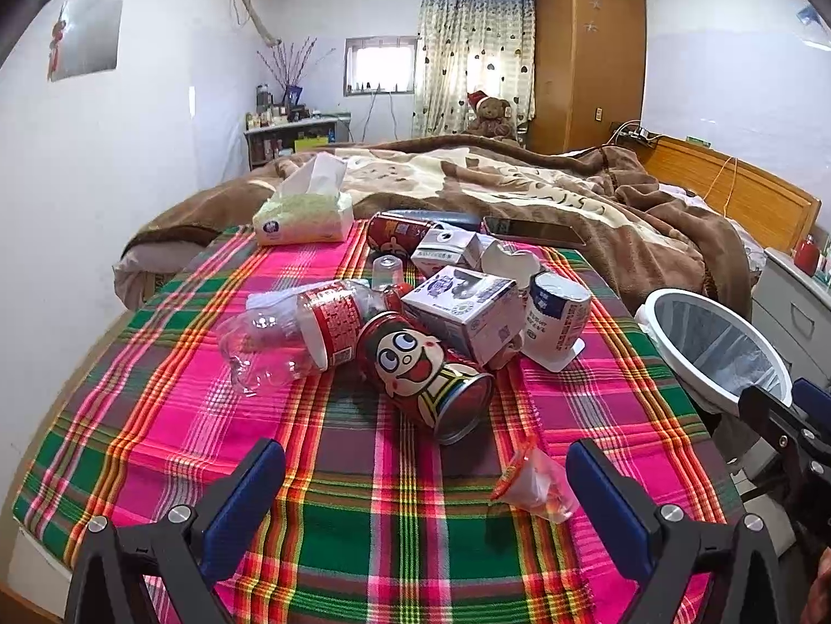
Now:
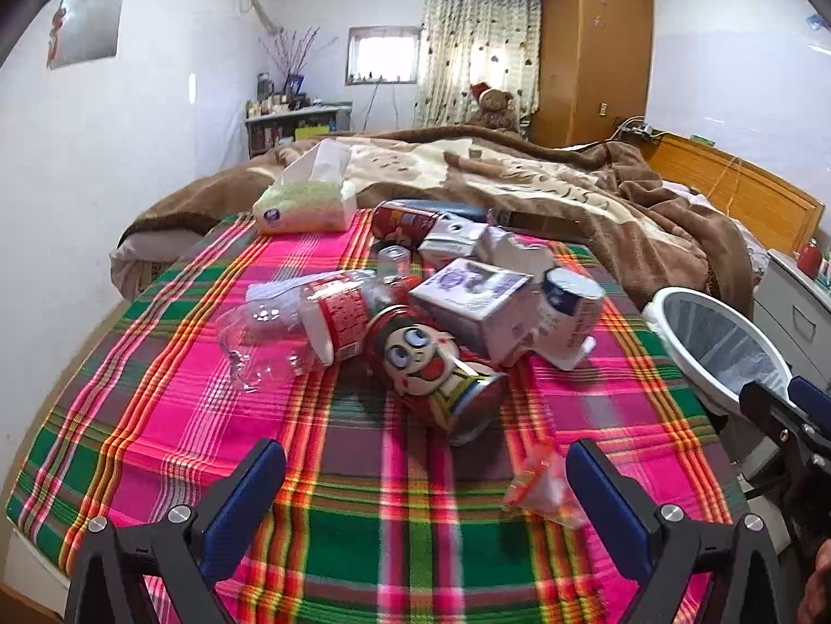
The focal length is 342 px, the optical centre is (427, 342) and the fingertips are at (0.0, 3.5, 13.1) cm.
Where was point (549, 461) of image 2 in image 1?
[531, 457]
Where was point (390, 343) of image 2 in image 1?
[381, 348]
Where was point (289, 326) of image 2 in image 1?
[287, 333]
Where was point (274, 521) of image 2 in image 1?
[271, 515]
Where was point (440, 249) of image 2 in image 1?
[430, 257]
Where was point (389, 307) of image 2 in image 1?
[380, 313]
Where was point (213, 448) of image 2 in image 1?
[215, 449]
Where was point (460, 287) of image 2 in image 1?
[448, 293]
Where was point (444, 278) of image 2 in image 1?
[433, 285]
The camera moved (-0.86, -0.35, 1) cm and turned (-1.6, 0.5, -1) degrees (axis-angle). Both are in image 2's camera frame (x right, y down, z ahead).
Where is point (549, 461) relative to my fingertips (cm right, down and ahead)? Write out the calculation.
In image 1: (531, 457)
Lens distortion: too large to triangulate
Depth ≈ 14.2 cm
Right of the camera ≈ 5.6 cm
Down from the camera ≈ 5.4 cm
From the fingertips = (right, down, depth) − fingertips = (5.6, 5.4, 14.2) − (0.0, 3.5, 13.1) = (5.6, 1.9, 1.1) cm
Between the fingers? no
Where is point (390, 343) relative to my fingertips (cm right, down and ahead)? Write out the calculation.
In image 1: (381, 348)
Lens distortion: small
Corrected for the turn = (381, 348) rotated by (1.6, -0.5, 1) degrees = (378, 338)
Parallax in x = 378 − 390 = -12 px
Pixels from centre = 378 − 427 = -49 px
Depth = (focal length × move right − pixels from centre × move ahead) ÷ parallax = (342 × (-0.86) − (-49) × 1) ÷ (-12) = (-294.12 − (-49)) ÷ (-12) = -245.12 ÷ (-12) = 20.4 cm
Right of the camera = (x − centre x) × depth ÷ focal length = (390 − 427) × 20.4 ÷ 342 = -2.2 cm
Down from the camera = (y − centre y) × depth ÷ focal length = (343 − 342) × 20.4 ÷ 342 = 0.1 cm
From the fingertips = (right, down, depth) − fingertips = (-2.2, 0.1, 20.4) − (0.0, 3.5, 13.1) = (-2.2, -3.4, 7.3) cm
Between the fingers? no
